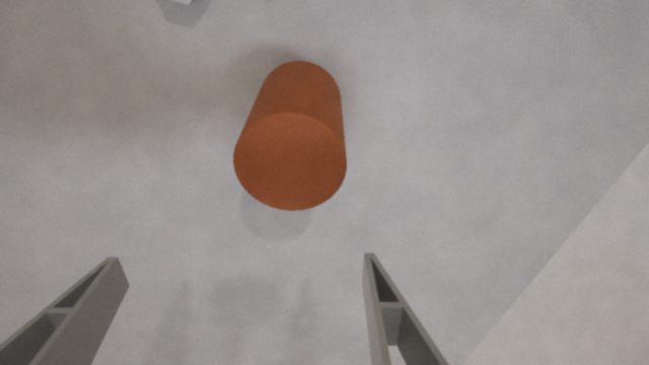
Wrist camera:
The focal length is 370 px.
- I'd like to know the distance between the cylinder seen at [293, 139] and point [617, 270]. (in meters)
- 1.578 m
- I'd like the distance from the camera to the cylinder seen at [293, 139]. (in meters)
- 0.157 m
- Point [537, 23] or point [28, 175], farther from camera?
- point [28, 175]
